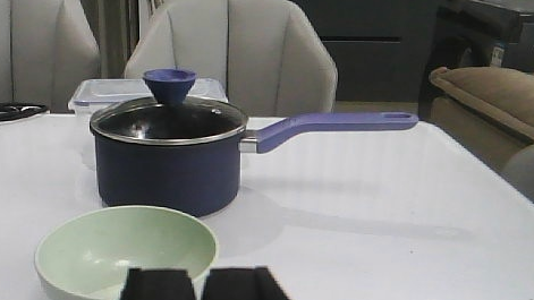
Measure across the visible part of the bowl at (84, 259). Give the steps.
Actual span ~ 13.7 cm
Opposite edges: (44, 292), (208, 227)
Apparent span = sqrt((208 - 44)**2 + (292 - 227)**2) = 176 px
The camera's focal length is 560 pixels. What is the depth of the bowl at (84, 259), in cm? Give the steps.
Distance from the camera = focal length * actual span / apparent span = 560 * 13.7 / 176 = 43.6 cm
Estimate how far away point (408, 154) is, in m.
0.791
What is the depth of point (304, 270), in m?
0.506
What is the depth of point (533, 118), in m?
1.272
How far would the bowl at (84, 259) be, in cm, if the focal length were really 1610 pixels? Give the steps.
Distance from the camera = focal length * actual span / apparent span = 1610 * 13.7 / 176 = 125.3 cm
